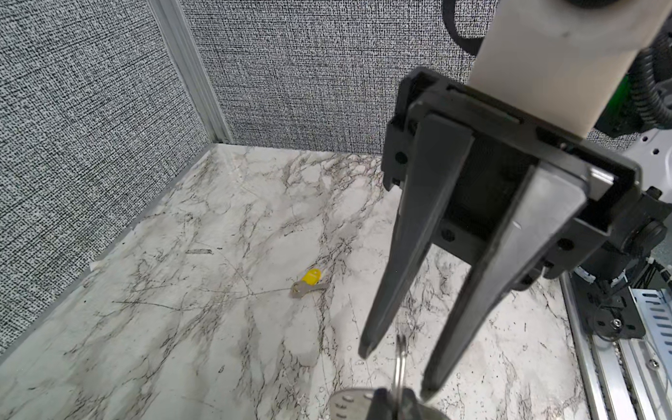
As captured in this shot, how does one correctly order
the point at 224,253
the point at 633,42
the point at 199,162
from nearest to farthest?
the point at 633,42 → the point at 224,253 → the point at 199,162

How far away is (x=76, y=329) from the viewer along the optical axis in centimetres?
49.7

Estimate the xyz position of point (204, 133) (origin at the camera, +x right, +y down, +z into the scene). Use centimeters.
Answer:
(-29.7, -16.6, 83.6)

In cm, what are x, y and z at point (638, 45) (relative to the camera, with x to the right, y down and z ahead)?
(7.6, -3.9, 7.1)

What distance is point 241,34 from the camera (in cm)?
70.0

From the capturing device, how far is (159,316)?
489mm

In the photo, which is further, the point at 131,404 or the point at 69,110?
the point at 69,110

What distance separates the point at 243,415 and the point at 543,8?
0.423m

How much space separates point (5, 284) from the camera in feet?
1.711

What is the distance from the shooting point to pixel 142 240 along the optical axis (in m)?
0.609

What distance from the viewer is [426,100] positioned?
12.2cm

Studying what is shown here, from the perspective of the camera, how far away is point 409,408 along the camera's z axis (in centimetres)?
8.2

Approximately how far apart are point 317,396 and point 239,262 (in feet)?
0.789

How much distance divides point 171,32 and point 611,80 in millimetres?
798

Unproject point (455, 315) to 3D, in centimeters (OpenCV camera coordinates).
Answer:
(3.8, 3.1, 9.7)

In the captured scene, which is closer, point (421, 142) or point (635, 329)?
point (421, 142)

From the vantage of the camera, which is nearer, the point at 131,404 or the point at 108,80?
the point at 131,404

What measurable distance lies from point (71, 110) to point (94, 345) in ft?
1.107

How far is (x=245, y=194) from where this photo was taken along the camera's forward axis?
2.163 feet

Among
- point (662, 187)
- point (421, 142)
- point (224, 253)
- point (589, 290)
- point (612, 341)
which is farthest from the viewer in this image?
point (224, 253)

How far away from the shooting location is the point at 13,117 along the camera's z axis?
1.718ft

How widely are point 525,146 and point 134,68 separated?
0.736 m

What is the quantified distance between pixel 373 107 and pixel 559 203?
640mm
